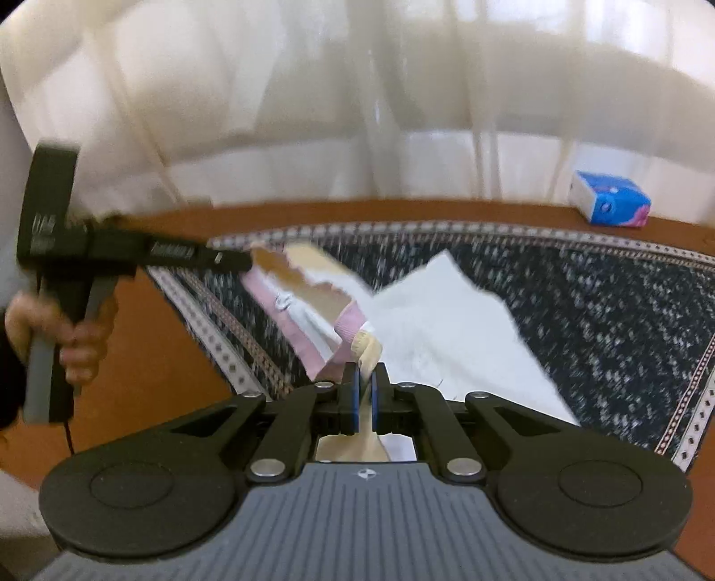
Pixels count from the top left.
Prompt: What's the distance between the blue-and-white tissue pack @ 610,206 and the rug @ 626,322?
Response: 22.5 centimetres

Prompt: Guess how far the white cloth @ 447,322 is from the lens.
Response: 35.4 centimetres

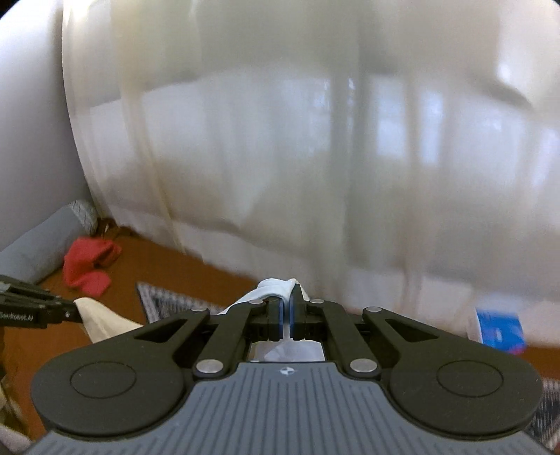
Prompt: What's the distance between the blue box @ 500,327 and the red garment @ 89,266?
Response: 107.7 centimetres

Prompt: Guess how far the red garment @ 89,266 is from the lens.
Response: 62.1 centimetres

